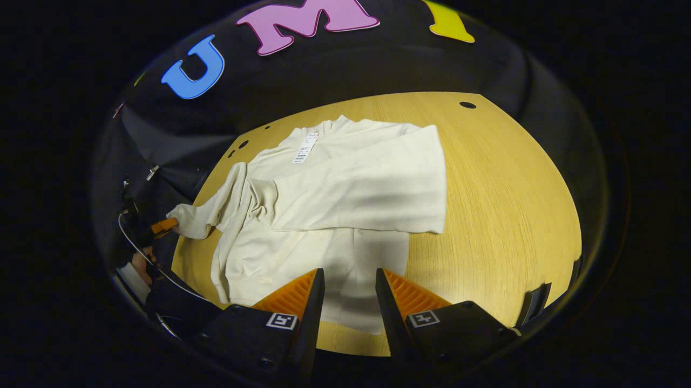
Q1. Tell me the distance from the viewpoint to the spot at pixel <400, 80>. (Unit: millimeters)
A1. around 437 mm

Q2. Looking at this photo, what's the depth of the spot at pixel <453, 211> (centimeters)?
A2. around 21.4 cm

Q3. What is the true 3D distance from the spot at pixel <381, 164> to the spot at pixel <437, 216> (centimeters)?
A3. around 13.4 cm

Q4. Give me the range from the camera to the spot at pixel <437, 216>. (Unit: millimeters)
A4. around 205 mm

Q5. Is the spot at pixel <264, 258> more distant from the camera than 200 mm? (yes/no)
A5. yes

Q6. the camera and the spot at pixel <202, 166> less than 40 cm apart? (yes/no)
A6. no

